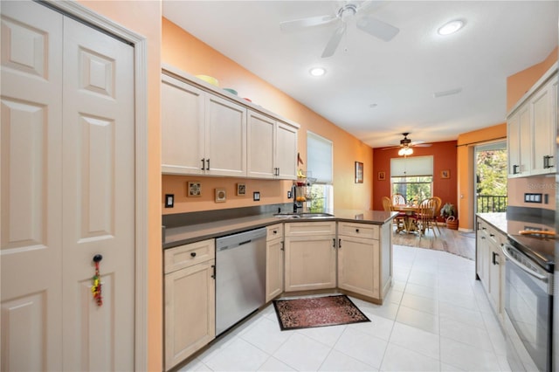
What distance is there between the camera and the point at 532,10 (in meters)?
1.80

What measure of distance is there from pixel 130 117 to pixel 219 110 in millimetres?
939

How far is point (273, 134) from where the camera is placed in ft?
8.73

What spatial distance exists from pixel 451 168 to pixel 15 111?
8565 mm

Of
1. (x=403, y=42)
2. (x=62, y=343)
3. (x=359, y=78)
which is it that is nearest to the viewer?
(x=62, y=343)

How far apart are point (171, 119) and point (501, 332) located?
3207 mm

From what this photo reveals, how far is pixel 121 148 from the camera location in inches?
44.8

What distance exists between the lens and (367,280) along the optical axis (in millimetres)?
2385

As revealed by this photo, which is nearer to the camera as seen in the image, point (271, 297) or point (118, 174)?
point (118, 174)

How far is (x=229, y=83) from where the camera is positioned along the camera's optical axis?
2527 millimetres

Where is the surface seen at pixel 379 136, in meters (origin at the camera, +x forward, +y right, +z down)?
(6.29, 2.81, -1.39)

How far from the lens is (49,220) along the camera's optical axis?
3.12 ft

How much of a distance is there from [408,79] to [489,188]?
193 inches

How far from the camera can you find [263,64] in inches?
104

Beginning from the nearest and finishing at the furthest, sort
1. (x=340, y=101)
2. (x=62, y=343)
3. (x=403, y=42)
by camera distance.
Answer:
(x=62, y=343)
(x=403, y=42)
(x=340, y=101)

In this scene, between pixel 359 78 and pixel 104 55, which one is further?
pixel 359 78

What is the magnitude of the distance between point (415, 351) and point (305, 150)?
289 cm

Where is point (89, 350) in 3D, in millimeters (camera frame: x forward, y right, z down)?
(1064, -904, 784)

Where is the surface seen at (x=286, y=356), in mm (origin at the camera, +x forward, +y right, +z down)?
(1647, 48, 1258)

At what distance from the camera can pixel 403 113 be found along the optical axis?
439cm

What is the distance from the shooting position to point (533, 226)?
1.93 metres

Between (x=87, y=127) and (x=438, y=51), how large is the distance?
3113mm
